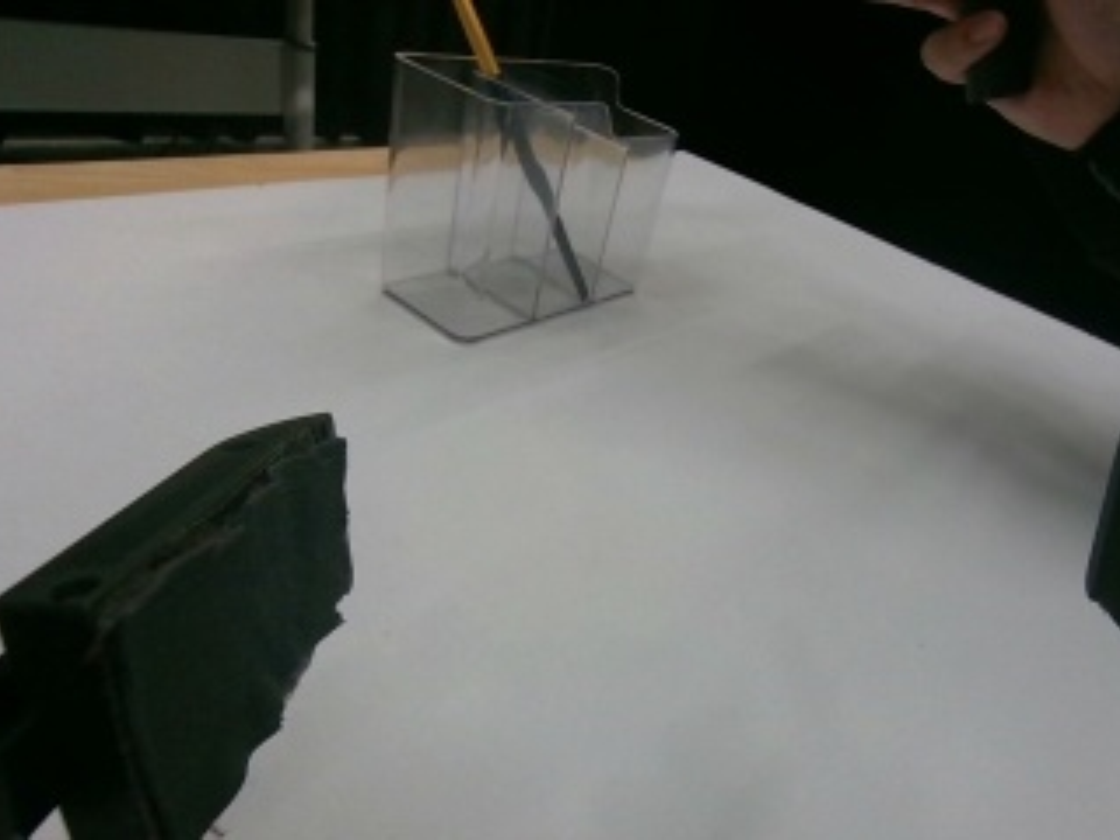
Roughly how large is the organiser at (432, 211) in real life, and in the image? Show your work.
Actual size ≈ 12.9 cm
Edge pixels: (386, 191), (655, 210)
Apparent size = √((655 - 386)² + (210 - 191)²) = 270 px
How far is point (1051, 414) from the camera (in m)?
0.42
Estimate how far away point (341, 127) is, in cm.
218.2
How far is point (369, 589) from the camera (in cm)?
20.6
